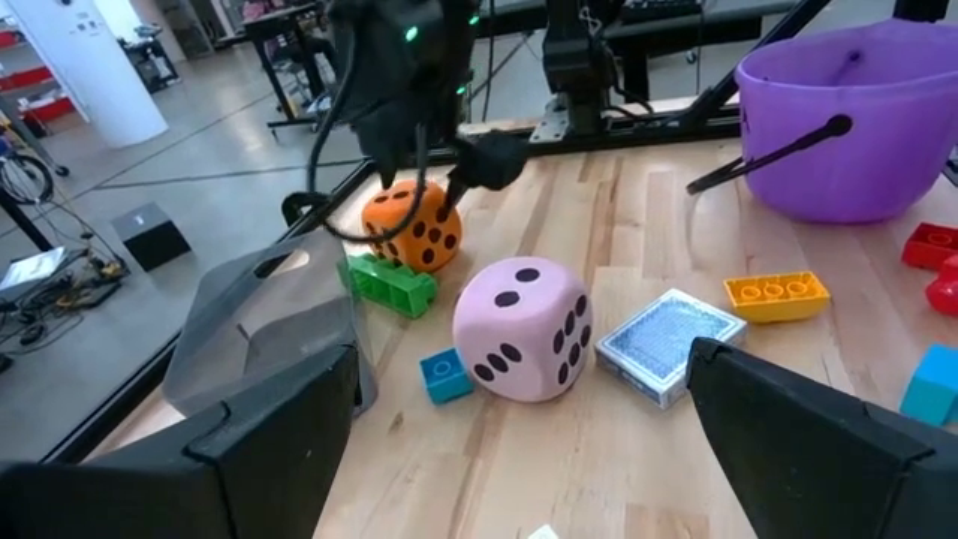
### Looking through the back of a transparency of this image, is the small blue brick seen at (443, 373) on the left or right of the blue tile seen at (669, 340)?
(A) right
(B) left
(A) right

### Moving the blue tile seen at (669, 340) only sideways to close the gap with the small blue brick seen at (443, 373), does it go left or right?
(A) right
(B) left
(B) left

